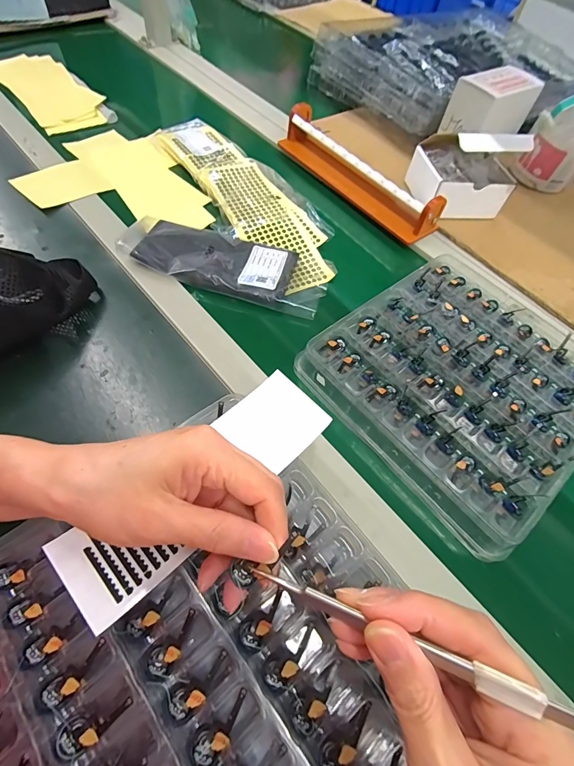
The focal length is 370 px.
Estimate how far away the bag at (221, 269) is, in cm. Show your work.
Endpoints: (122, 236), (323, 294)
True size ≈ 26.1 cm
Apparent size = √((323 − 122)² + (294 − 236)²) = 209 px
Distance = focal length × true size ÷ apparent size = 370 × 26.1 ÷ 209 = 46.2 cm
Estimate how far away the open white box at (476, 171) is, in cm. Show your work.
Endpoints: (404, 179), (516, 180)
True size ≈ 16.0 cm
Apparent size = √((516 − 404)² + (180 − 179)²) = 112 px
Distance = focal length × true size ÷ apparent size = 370 × 16.0 ÷ 112 = 52.9 cm
